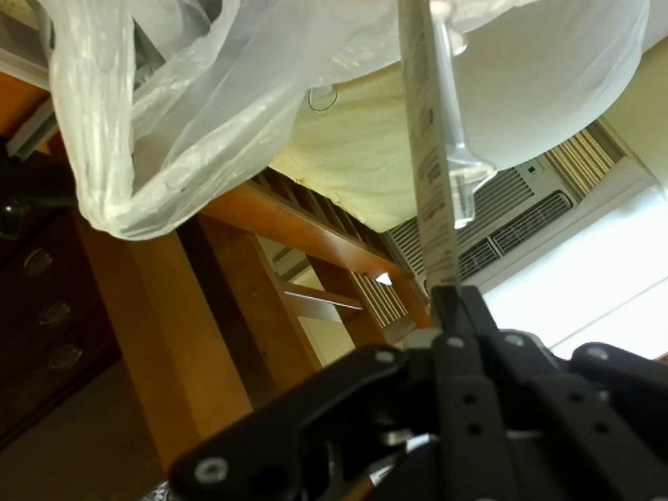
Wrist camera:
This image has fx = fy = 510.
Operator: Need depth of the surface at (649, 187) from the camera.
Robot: ~1.2 m
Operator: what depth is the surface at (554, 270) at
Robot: ~1.3 m
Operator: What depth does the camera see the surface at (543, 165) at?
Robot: ~1.4 m
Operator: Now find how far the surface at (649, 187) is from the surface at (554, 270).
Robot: ~0.3 m
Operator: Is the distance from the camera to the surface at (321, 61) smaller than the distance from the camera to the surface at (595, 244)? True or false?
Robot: true
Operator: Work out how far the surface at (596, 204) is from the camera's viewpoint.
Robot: ~1.3 m
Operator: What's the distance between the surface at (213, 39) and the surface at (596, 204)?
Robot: ~1.3 m
